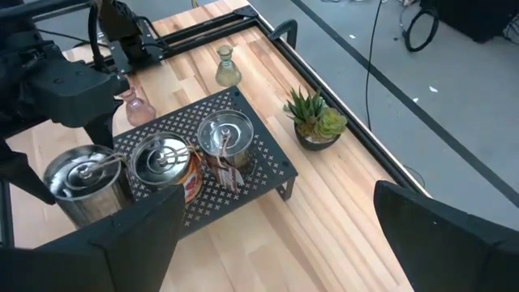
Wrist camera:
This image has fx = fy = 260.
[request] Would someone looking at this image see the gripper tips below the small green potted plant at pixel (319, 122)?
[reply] Yes.
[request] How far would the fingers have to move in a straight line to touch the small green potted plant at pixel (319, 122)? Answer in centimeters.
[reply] It's 44.6 centimeters.
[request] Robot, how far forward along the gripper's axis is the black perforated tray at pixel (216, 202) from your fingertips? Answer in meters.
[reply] 0.247 meters along the approach axis.
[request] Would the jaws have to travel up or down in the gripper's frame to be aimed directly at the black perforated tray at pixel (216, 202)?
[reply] To aim directly at the black perforated tray at pixel (216, 202), the end effector must shift, in its own frame, down.
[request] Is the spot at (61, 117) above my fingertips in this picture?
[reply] Yes.
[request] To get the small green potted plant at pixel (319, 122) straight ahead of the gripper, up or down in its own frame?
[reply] In the tool frame, pointing straight at the small green potted plant at pixel (319, 122) requires the gripper to move down.
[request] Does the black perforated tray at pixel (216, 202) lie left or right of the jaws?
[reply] It's left for the black perforated tray at pixel (216, 202).
